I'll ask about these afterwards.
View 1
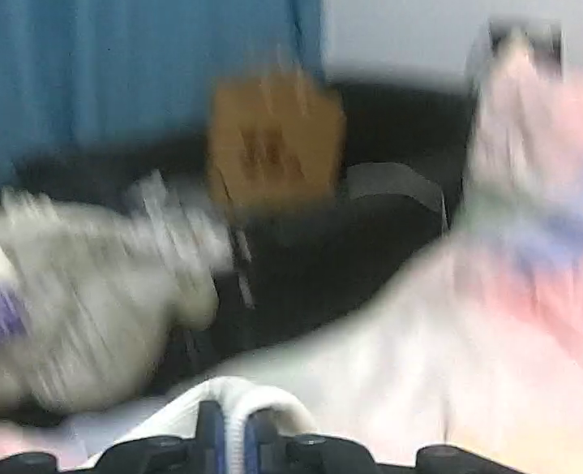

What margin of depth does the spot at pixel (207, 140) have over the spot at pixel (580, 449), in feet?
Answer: 3.9
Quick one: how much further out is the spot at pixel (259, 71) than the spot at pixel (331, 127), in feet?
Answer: 0.9
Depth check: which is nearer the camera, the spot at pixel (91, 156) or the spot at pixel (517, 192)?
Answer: spot at pixel (517, 192)
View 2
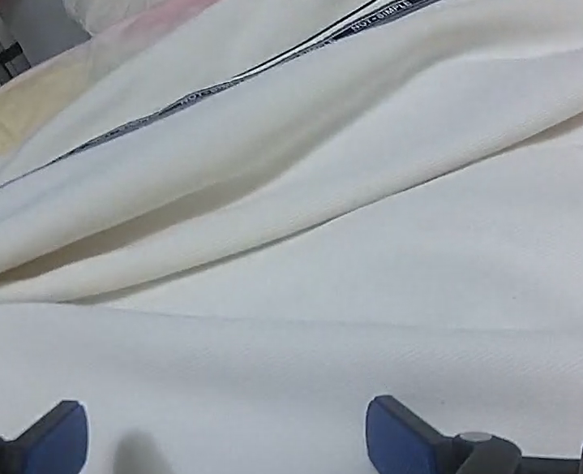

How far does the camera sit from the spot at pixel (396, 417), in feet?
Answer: 0.4
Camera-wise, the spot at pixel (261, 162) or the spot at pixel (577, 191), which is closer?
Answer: spot at pixel (577, 191)
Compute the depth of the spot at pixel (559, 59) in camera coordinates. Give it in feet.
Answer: 0.8
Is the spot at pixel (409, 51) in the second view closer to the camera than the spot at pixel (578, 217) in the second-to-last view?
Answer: Yes.
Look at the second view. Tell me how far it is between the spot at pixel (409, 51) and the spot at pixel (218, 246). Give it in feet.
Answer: 0.5
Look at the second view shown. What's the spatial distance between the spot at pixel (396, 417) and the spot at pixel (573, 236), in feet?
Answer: 0.4
